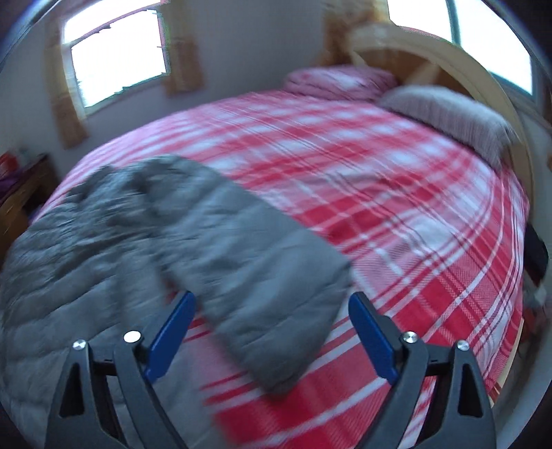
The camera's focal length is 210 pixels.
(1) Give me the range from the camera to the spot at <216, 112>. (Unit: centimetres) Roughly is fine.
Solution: About 83 cm
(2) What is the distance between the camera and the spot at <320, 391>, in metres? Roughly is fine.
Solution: About 0.12 m
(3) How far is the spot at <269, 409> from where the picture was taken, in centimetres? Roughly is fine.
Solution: About 11 cm
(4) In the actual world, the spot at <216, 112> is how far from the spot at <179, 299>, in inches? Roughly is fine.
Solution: About 38 in
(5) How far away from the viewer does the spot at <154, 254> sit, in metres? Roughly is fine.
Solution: About 0.22 m
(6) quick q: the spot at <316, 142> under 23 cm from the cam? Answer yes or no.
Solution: No
